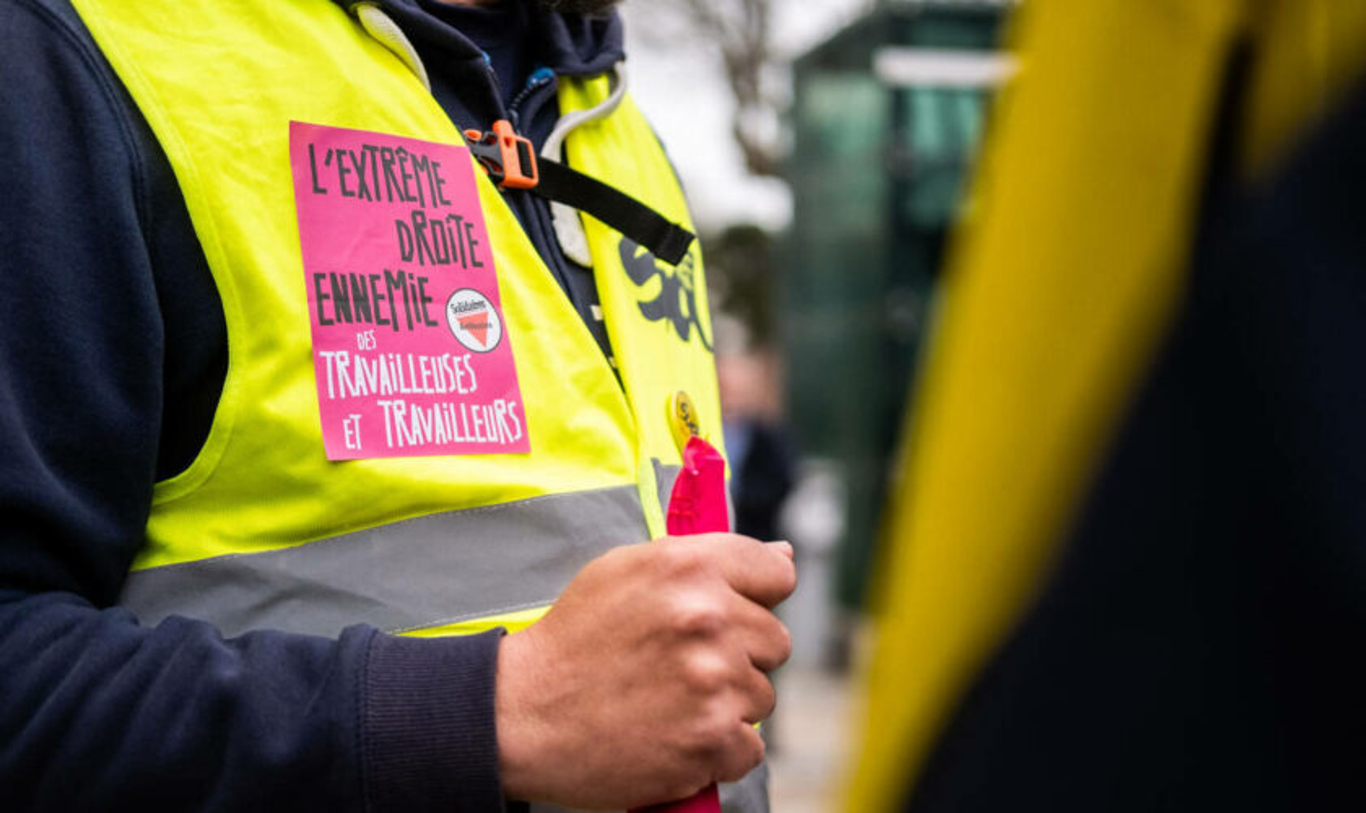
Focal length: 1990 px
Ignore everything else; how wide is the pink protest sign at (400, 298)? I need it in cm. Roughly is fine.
The true width of the pink protest sign at (400, 298) is 8 centimetres.

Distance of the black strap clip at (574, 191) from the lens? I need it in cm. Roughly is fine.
Measured from the camera, the black strap clip at (574, 191) is 94 centimetres away.

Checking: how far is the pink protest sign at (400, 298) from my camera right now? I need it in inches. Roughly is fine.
Along the camera's viewing axis, the pink protest sign at (400, 298) is 33 inches out.

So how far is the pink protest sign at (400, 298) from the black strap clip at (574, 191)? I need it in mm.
Taking depth into account, the pink protest sign at (400, 298) and the black strap clip at (574, 191) are 133 millimetres apart.

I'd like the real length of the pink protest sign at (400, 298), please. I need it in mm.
Measured end to end, the pink protest sign at (400, 298) is approximately 141 millimetres.

